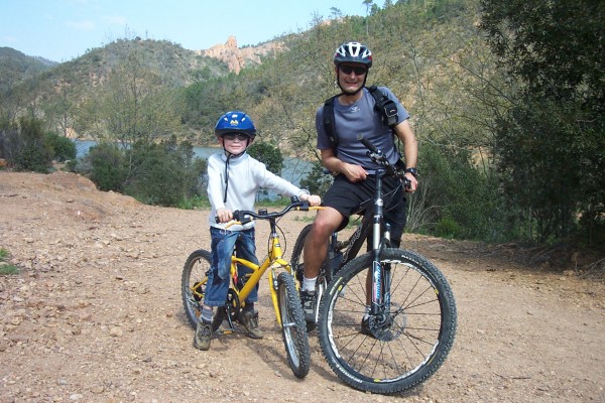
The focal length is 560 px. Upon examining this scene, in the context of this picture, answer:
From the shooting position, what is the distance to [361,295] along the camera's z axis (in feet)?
17.7

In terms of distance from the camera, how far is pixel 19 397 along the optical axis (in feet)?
10.2

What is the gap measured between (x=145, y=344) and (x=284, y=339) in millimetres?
1117

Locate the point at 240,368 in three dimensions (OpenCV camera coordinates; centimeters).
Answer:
(-42, 113, 382)

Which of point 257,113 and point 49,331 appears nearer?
point 49,331

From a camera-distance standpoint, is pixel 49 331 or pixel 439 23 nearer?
pixel 49 331

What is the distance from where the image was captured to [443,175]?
49.2 ft

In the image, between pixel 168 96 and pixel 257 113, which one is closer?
pixel 257 113

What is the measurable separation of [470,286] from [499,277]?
81 cm

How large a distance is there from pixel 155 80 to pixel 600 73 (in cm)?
3239

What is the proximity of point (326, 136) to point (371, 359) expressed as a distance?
165 centimetres

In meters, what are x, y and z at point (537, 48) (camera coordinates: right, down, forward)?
(3.22, -2.09, 7.71)

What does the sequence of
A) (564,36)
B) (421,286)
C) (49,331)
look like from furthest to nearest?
(564,36)
(421,286)
(49,331)

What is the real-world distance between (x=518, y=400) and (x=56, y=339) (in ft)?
10.5

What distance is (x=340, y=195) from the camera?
3.88 m

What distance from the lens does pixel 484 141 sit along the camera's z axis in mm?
15539

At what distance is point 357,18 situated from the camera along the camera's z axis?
71.6 feet

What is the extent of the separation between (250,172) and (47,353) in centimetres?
187

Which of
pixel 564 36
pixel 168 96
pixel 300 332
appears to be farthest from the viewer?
pixel 168 96

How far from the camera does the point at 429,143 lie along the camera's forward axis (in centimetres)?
1628

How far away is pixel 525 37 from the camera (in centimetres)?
779

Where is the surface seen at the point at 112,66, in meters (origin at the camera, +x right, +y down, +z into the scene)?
(-12.86, -9.10, 38.16)

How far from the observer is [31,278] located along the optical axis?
572 centimetres
